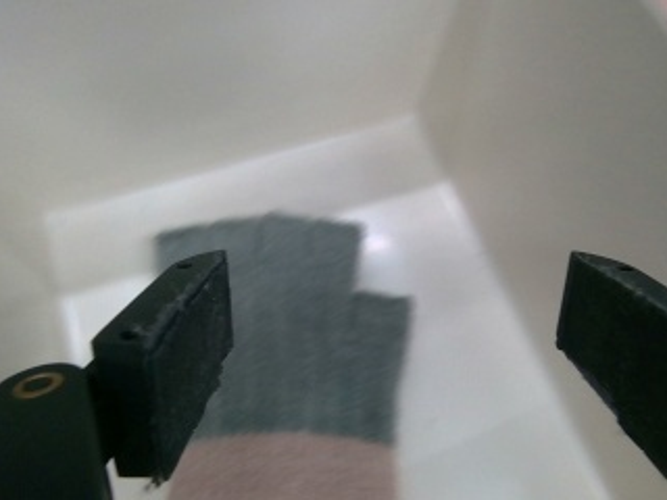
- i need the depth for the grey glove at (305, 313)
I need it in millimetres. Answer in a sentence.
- Looking through the camera, the grey glove at (305, 313) is about 221 millimetres away.
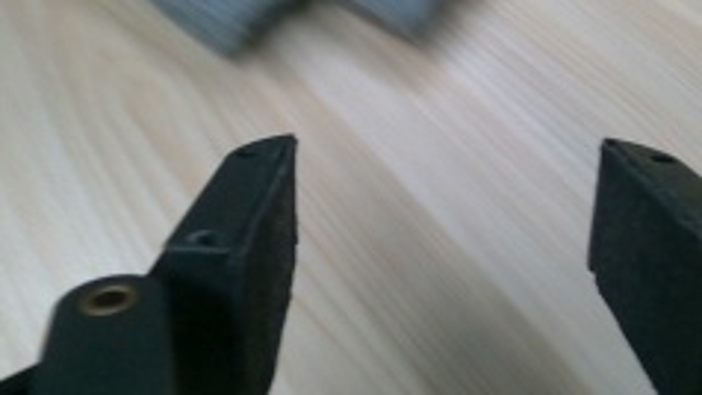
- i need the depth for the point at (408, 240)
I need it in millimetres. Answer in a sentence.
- Looking through the camera, the point at (408, 240) is about 143 millimetres away.
